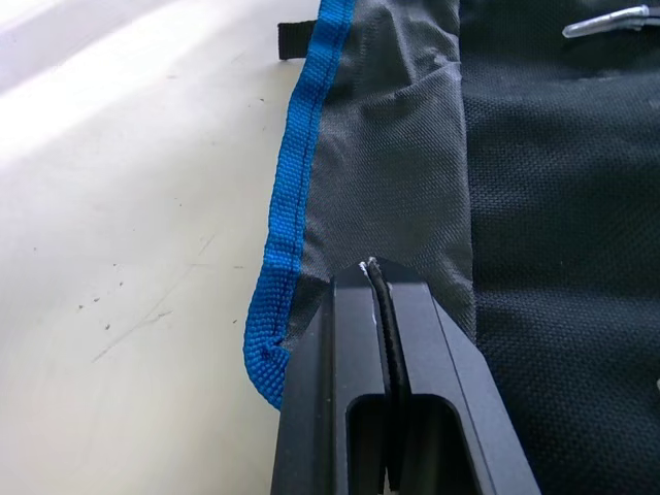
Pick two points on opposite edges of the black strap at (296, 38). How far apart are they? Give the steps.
True span ≈ 1.3 cm
Edges: (296, 23), (297, 57)
Span in the image = √((297 - 296)² + (57 - 23)²) = 34 px
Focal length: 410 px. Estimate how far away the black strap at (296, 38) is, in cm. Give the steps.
Depth = focal length × true span / span in the image = 410 × 1.3 / 34 = 15.7 cm
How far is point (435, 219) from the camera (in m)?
0.107
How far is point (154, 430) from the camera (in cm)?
9.8
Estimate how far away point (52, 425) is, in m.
0.104
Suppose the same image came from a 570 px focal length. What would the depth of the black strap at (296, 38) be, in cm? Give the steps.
Depth = focal length × true span / span in the image = 570 × 1.3 / 34 = 21.8 cm
